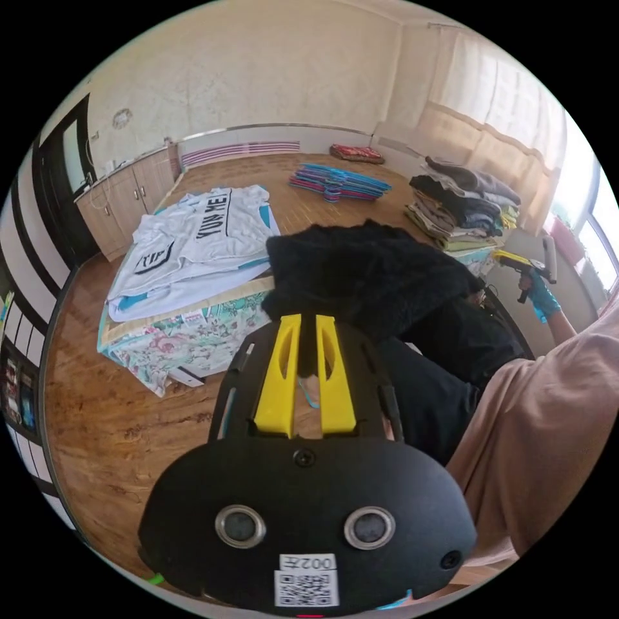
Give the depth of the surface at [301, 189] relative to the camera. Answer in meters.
around 0.78 meters

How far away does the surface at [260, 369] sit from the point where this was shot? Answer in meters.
around 0.08 meters

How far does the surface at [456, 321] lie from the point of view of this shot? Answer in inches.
around 13 inches

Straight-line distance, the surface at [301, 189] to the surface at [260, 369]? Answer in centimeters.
around 94 centimeters

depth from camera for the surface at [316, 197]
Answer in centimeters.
around 72 centimeters

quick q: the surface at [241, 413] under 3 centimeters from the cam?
no

